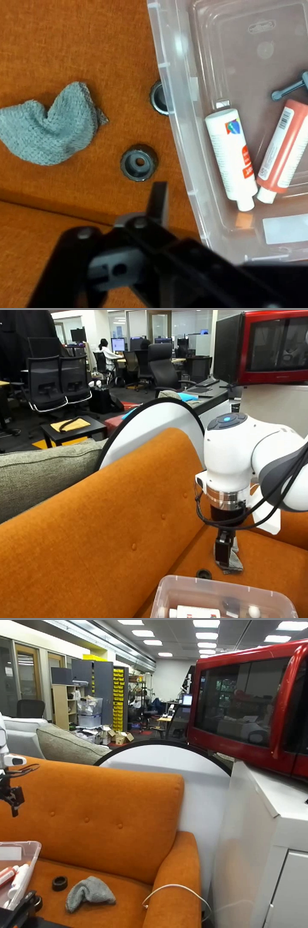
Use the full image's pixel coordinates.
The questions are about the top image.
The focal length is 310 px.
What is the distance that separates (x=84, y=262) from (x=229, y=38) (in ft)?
1.48

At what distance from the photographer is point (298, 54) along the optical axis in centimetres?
45.4

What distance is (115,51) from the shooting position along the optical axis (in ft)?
1.71

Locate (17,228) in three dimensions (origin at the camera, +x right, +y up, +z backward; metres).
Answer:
(-0.223, -0.124, -0.557)

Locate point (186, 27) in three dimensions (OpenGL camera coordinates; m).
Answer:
(0.049, 0.189, -0.469)

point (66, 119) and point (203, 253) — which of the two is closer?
point (203, 253)

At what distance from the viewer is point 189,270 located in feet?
0.28

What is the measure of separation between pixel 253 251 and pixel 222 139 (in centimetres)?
17.3

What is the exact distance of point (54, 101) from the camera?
562 millimetres

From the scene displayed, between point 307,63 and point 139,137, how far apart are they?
298 mm

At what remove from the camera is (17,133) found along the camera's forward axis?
527mm

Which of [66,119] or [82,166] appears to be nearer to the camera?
[66,119]

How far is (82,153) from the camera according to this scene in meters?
0.59

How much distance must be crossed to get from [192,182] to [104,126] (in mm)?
216

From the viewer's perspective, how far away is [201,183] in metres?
0.45

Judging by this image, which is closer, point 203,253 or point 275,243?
point 203,253

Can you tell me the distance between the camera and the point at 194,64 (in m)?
0.49
